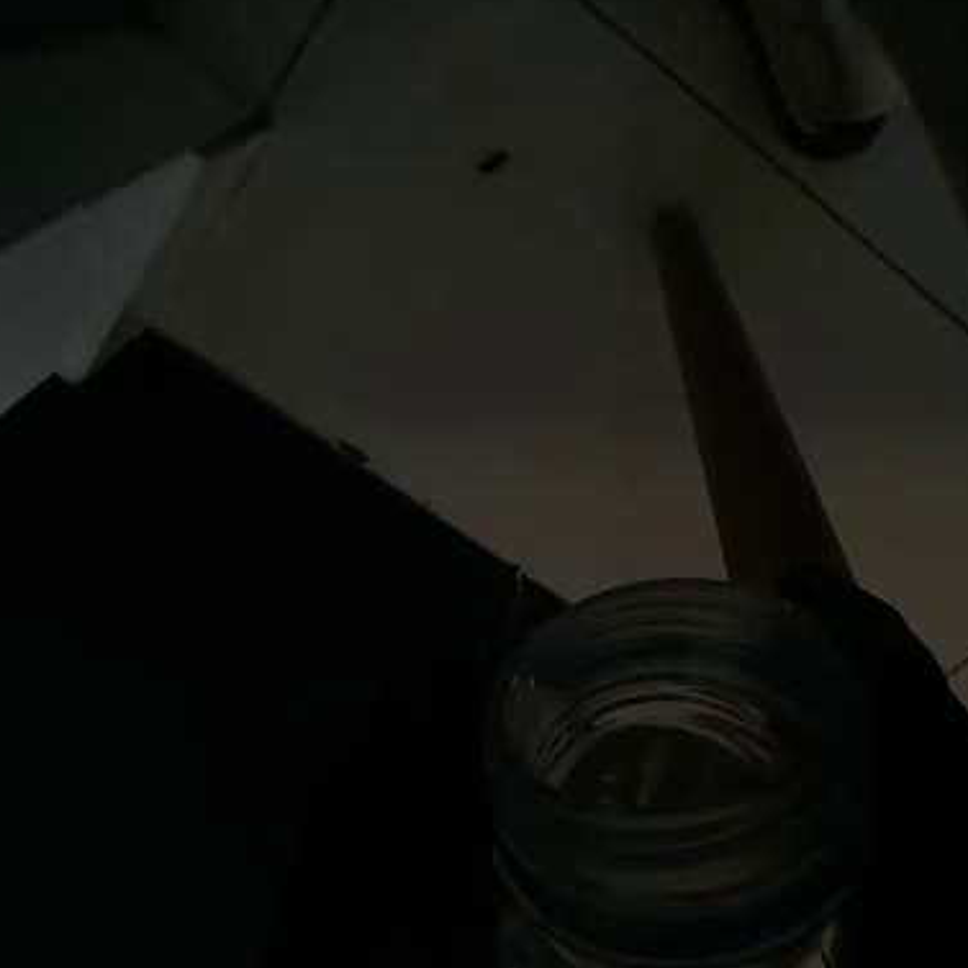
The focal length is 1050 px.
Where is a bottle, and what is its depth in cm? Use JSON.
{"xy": [658, 712], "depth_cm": 8.4}
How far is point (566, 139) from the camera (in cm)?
57.1
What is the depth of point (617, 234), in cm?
59.3
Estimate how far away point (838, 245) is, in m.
0.58
